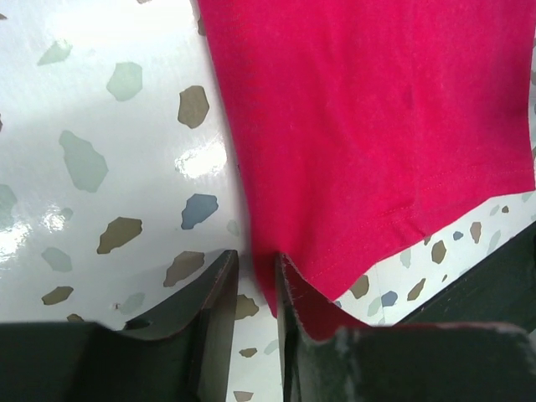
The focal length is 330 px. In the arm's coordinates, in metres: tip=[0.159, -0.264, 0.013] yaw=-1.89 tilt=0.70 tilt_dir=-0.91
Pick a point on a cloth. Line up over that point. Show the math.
Cloth: pixel (378, 121)
Spot straight below the gripper: (252, 254)
Offset right in the image: about 0.067 m
Offset up in the image: about 0.060 m
Image right, in the arm's axes = (cos(yaw), sin(yaw)) = (cos(-1.89), sin(-1.89)) = (-0.314, -0.949)
Image up, in the arm's axes = (-sin(yaw), cos(yaw)) = (0.949, -0.314)
Move = offset right * image right + offset up * image up = 0.067 * (-0.314, -0.949) + 0.060 * (0.949, -0.314) = (0.036, -0.082) m
New position = tip + move = (0.159, -0.264) + (0.036, -0.082) = (0.195, -0.346) m
Length of the move = sqrt(0.036^2 + (-0.082)^2) = 0.090 m
Lined up to begin with (within 0.02 m)? 0.090 >= 0.02, so no
